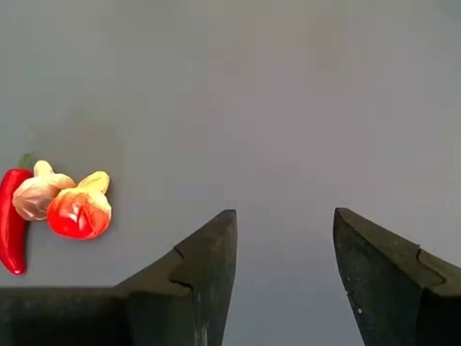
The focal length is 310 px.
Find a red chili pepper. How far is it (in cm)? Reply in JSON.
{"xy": [10, 224], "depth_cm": 15.3}
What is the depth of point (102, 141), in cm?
17.9
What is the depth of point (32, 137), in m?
0.19
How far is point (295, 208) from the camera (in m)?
0.15
